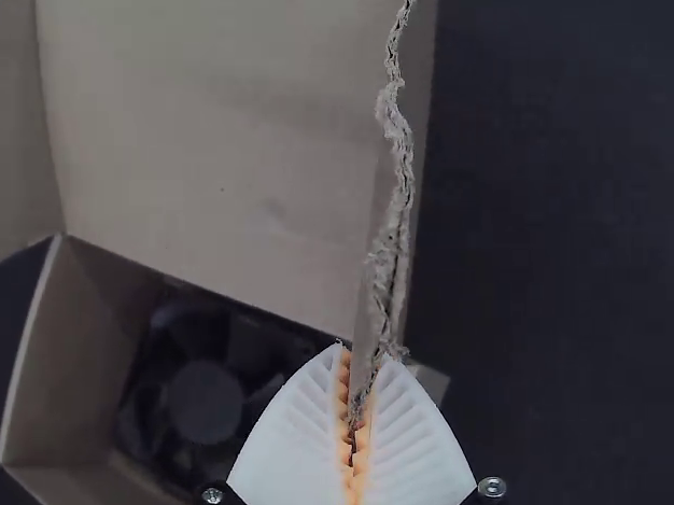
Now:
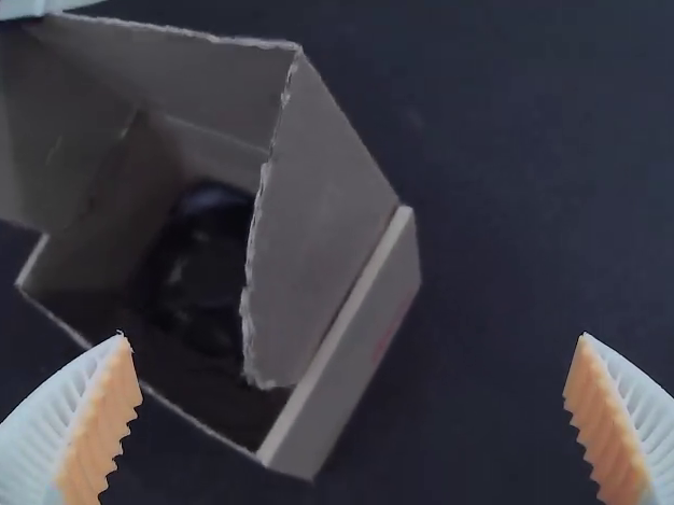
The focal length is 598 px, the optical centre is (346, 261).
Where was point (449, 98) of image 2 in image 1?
[467, 141]
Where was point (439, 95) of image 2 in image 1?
[453, 137]
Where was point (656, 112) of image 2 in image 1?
out of view
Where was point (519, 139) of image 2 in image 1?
[563, 199]
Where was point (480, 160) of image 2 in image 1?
[513, 238]
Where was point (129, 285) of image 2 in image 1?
[116, 420]
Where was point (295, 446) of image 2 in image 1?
out of view
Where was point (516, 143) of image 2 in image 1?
[559, 206]
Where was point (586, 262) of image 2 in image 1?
[646, 374]
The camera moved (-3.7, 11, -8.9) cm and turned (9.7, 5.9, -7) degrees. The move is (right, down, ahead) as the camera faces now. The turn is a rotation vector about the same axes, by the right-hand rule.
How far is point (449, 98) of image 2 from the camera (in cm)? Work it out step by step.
In image 1: (467, 141)
Lens distortion: too large to triangulate
Depth ≈ 39.7 cm
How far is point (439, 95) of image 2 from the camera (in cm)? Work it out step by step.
In image 1: (453, 137)
Lens distortion: too large to triangulate
Depth ≈ 40.0 cm
